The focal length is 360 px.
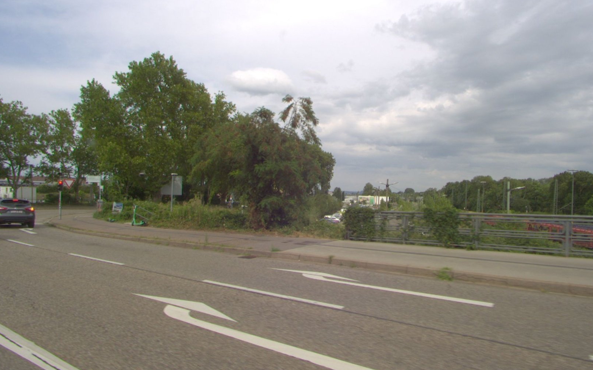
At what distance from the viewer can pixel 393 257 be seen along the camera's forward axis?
924 cm

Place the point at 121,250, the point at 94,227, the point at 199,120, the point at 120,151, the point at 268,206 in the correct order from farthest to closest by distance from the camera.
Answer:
the point at 199,120 → the point at 120,151 → the point at 94,227 → the point at 268,206 → the point at 121,250

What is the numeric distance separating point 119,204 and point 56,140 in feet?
163

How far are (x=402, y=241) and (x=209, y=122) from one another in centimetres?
4488

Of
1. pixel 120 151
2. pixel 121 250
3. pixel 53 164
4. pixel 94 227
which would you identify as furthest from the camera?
pixel 53 164

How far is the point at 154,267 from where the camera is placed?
27.9ft

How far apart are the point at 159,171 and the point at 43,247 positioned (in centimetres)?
3937

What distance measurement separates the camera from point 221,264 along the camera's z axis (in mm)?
9111

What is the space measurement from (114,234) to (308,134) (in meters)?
9.53

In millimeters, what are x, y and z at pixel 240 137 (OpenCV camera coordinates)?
(-2476, -2061, 16415)

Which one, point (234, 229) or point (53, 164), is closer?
point (234, 229)

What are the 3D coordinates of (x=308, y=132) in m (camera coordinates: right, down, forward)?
(0.58, -2.31, 16.66)

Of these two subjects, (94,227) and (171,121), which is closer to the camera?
(94,227)

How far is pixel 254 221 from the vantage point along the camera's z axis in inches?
647

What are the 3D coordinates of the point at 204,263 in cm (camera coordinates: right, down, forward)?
(-227, 189, 905)

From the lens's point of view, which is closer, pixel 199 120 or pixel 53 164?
pixel 199 120

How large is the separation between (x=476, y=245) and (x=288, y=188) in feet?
26.1

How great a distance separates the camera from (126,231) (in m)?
17.3

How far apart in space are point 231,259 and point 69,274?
3698 mm

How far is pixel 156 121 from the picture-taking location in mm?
47764

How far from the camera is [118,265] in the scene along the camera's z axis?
8.77 m

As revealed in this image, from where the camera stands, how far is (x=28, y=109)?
182 feet

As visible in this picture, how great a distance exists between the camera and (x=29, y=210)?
67.8ft
